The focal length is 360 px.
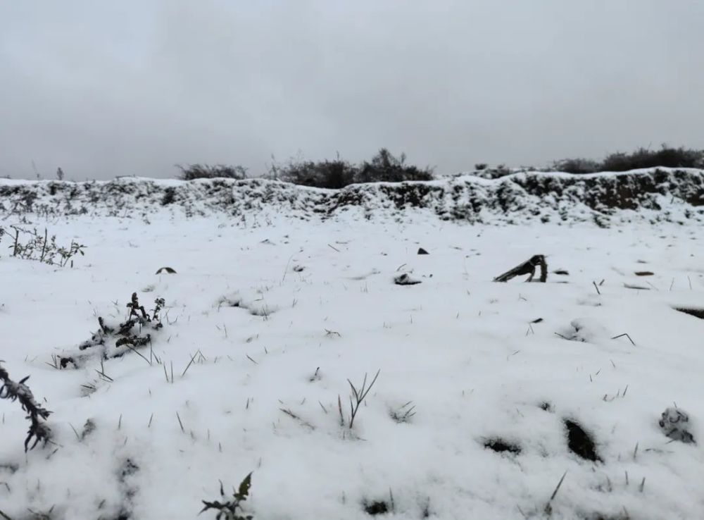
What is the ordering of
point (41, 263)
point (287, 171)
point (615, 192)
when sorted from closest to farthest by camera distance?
point (41, 263)
point (615, 192)
point (287, 171)

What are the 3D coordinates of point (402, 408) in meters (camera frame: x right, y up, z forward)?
(0.22, -0.64, 1.56)

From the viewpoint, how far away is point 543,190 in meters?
11.4

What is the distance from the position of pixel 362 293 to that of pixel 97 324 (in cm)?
217

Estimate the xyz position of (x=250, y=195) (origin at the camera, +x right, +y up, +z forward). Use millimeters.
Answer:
(-3644, 2307, 12859)

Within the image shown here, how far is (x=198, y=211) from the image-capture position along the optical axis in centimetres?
1196

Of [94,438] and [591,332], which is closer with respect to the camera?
[94,438]

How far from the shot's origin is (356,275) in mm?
4793

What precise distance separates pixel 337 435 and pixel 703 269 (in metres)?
5.94

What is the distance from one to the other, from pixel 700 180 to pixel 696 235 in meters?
4.37

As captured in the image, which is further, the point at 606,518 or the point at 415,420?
the point at 415,420

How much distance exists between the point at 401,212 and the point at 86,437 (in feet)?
34.5

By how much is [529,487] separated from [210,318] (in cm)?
246

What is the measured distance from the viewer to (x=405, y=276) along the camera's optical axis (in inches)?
161

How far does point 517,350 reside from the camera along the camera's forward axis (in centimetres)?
202

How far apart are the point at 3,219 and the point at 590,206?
52.4 feet

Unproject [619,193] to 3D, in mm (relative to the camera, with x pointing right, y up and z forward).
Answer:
(7852, 1950, 10523)

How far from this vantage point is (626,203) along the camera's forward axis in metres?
10.1

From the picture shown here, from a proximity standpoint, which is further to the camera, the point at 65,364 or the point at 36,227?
the point at 36,227

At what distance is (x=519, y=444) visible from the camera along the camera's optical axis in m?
1.35

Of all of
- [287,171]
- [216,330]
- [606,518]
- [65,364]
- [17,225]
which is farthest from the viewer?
[287,171]

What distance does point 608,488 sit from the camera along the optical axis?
1.16 meters

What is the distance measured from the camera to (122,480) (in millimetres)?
1251
